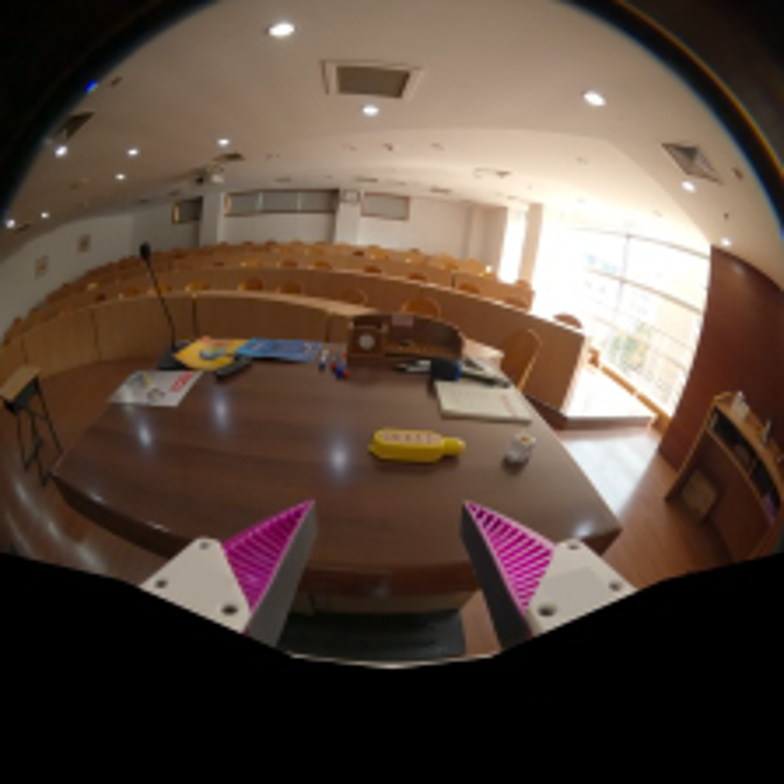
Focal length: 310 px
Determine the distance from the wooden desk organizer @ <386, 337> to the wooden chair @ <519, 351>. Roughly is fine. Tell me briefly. Around 1606 millimetres.
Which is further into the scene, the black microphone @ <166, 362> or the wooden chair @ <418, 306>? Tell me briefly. I think the wooden chair.
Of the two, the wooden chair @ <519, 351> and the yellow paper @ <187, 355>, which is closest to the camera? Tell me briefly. That would be the yellow paper.
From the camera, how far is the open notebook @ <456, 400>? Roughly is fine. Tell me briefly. The camera is 818 millimetres from the open notebook @ <456, 400>.
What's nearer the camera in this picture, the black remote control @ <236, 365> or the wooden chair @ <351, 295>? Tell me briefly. It looks like the black remote control is nearer.
